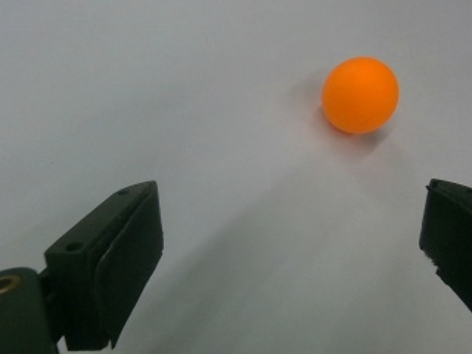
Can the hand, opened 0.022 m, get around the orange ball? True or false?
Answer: false
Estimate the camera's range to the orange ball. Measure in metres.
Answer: about 0.16 m
